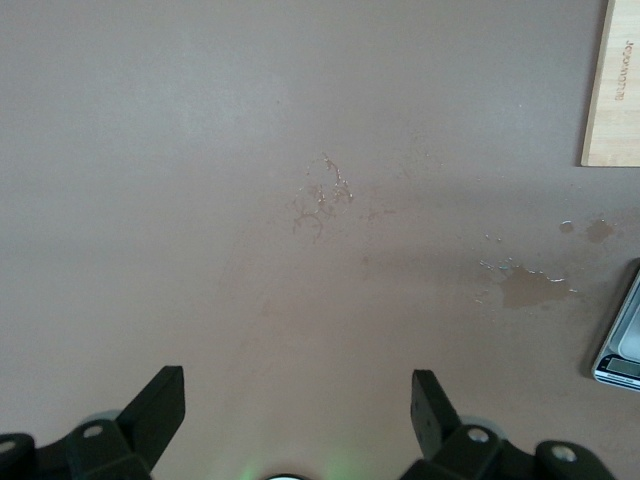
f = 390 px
1. in the picture how much farther away the spot at pixel (328, 215) is than the spot at pixel (120, 457)
The distance from the camera to the spot at pixel (328, 215) exceeds that to the spot at pixel (120, 457) by 0.479 metres.
2. Is the camera more than 0.96 metres away from the spot at pixel (447, 219)?
No.
3. What distance separates the spot at pixel (85, 49) from the camera?
From the lens, the spot at pixel (85, 49) is about 0.523 metres away.
4. Estimate the camera's range to the spot at pixel (502, 87).
The camera's distance to the spot at pixel (502, 87) comes out to 0.514 metres.
